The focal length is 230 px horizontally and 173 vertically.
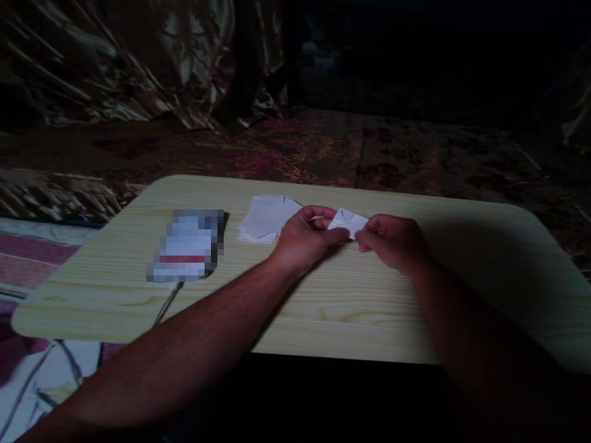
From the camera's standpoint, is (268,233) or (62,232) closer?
(268,233)

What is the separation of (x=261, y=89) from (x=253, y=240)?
103.7cm

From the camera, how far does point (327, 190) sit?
47.4cm

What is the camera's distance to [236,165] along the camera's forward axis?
0.880 meters

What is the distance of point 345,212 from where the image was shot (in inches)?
11.80

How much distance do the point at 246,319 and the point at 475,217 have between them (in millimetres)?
442

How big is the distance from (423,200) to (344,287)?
0.301m

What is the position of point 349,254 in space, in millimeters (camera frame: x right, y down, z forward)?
(87, 71, 345)

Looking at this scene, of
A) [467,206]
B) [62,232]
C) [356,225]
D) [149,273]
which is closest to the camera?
[356,225]

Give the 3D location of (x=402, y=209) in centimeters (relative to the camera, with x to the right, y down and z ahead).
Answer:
(20.3, -3.2, 40.4)

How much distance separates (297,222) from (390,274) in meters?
0.175

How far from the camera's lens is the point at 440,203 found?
1.403 ft

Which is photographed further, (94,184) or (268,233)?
(94,184)

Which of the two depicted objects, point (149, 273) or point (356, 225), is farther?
point (149, 273)

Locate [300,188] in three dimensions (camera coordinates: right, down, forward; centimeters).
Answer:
(1.3, -9.1, 48.4)

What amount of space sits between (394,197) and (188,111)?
1.004 m

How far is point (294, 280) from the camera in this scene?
28.3cm

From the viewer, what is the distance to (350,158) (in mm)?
918

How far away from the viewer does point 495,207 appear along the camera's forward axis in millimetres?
422

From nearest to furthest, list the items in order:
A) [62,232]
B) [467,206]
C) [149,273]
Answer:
[149,273], [467,206], [62,232]

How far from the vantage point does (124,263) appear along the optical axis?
1.113 ft

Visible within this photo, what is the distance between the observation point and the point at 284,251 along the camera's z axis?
267 mm

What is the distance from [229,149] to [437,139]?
969mm
